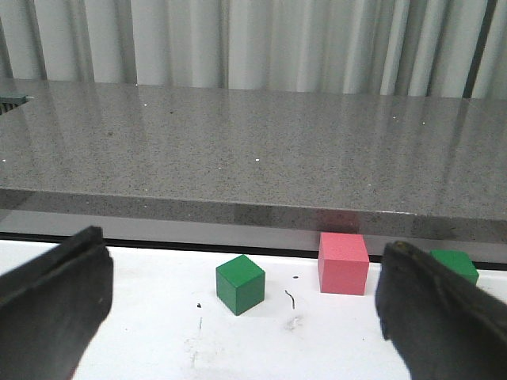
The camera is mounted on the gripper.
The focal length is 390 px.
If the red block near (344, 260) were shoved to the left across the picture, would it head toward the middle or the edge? the middle
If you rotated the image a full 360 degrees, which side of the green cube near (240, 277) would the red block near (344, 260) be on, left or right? right
